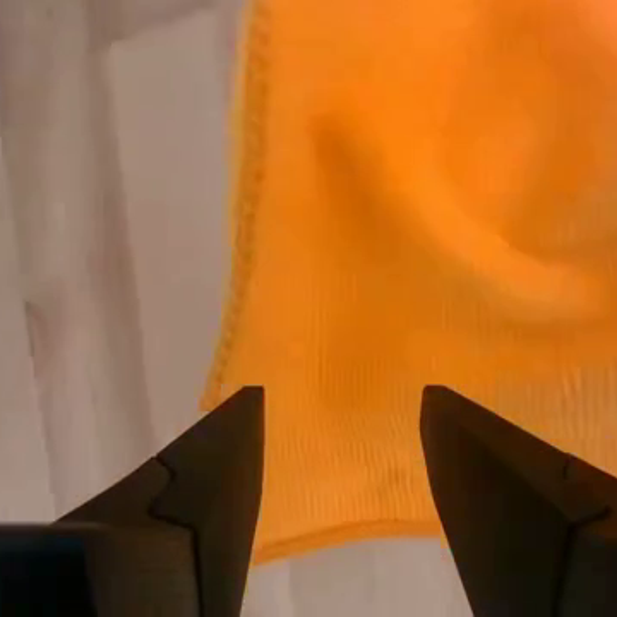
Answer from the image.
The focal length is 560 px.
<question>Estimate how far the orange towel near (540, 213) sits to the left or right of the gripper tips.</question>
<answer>right by 4.6 cm</answer>
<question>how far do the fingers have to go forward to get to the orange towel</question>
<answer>3.4 cm</answer>
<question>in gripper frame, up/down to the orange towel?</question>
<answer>up by 3.2 cm</answer>
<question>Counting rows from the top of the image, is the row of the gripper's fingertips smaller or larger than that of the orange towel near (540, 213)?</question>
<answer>larger</answer>
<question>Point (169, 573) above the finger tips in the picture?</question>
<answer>no</answer>
